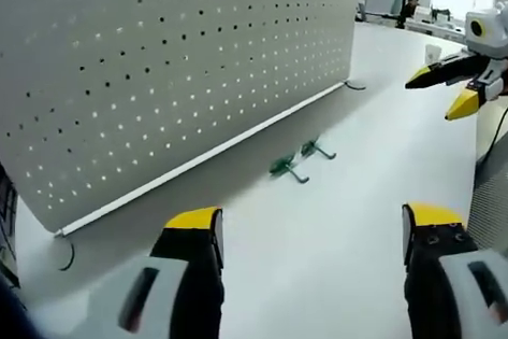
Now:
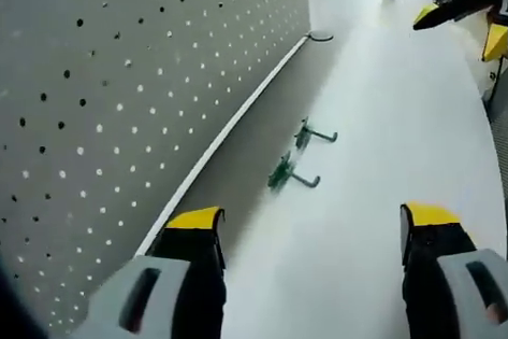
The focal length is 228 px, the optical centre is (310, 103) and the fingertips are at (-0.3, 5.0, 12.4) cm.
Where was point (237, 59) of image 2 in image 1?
[268, 85]
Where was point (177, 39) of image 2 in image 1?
[226, 54]
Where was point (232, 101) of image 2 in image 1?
[255, 115]
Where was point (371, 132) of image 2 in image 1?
[365, 160]
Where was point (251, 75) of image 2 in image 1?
[278, 101]
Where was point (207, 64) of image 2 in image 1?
[243, 80]
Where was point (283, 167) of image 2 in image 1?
[285, 163]
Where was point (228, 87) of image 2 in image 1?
[254, 103]
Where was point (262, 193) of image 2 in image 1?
[261, 175]
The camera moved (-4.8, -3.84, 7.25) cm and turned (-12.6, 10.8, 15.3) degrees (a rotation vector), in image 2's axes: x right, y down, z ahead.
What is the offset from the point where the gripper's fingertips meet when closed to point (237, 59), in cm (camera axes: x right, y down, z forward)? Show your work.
In image 1: (268, 85)
Lens distortion: too large to triangulate
Estimated depth ≈ 28.2 cm
Right of the camera ≈ -9.5 cm
Down from the camera ≈ -5.6 cm
From the fingertips = (right, down, depth) − fingertips = (-9.5, -5.6, 28.2) − (-0.3, 5.0, 12.4) = (-9.2, -10.6, 15.8) cm
Would closing now pinch that exact spot? no
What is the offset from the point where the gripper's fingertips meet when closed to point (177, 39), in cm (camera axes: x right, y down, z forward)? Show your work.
In image 1: (226, 54)
Lens distortion: too large to triangulate
Estimated depth ≈ 18.5 cm
Right of the camera ≈ -12.7 cm
Down from the camera ≈ -6.1 cm
From the fingertips = (right, down, depth) − fingertips = (-12.7, -6.1, 18.5) − (-0.3, 5.0, 12.4) = (-12.4, -11.1, 6.1) cm
Would closing now pinch that exact spot? no
